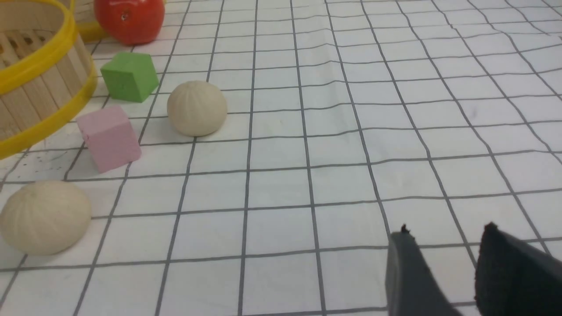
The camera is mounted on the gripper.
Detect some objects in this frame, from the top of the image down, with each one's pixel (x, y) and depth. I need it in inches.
yellow wooden basket: [48, 74], 13.6 in
green cube: [129, 77], 14.7 in
beige round object: [195, 108], 12.9 in
pink cube: [109, 135], 12.0 in
beige round object: [41, 217], 9.5 in

